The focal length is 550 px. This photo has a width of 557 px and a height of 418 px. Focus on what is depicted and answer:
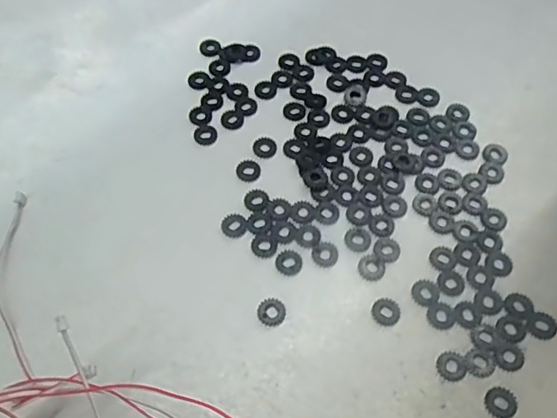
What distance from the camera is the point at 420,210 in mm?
237

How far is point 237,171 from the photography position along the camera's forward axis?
245 millimetres

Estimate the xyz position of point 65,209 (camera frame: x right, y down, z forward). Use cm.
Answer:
(-9.1, 0.0, 23.6)

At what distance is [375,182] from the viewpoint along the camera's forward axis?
0.243 meters

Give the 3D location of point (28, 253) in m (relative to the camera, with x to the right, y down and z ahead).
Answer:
(-0.102, 0.018, 0.227)

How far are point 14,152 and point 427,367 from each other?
0.199 metres

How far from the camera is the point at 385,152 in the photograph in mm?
250

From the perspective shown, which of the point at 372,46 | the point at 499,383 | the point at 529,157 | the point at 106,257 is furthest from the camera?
the point at 372,46

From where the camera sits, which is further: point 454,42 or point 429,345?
point 454,42

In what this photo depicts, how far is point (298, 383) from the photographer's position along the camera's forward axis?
0.202 meters

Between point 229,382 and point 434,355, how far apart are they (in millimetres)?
77

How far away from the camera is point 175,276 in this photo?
0.725 feet

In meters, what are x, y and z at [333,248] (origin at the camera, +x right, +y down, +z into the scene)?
(0.022, 0.016, 0.228)

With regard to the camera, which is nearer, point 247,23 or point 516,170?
point 516,170

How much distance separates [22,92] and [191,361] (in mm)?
159

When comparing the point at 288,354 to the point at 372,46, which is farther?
the point at 372,46

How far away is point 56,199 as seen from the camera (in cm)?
23.9

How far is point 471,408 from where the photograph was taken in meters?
0.196

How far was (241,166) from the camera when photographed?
246 mm

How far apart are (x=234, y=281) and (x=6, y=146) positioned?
125 mm

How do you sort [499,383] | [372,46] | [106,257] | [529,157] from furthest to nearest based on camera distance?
[372,46], [529,157], [106,257], [499,383]

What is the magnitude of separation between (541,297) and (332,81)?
5.32 inches

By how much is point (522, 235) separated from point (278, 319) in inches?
4.21
